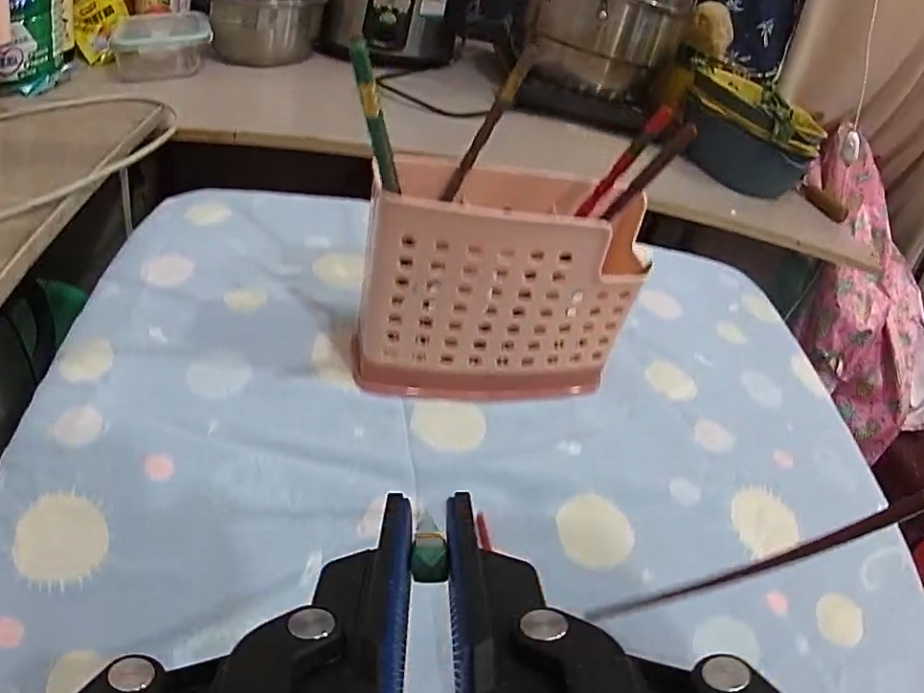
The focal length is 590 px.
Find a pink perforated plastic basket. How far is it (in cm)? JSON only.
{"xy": [493, 294], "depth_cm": 36.0}
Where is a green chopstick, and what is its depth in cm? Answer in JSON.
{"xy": [371, 103], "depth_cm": 25.8}
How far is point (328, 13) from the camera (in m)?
0.820
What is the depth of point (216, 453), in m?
0.340
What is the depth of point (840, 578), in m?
0.330
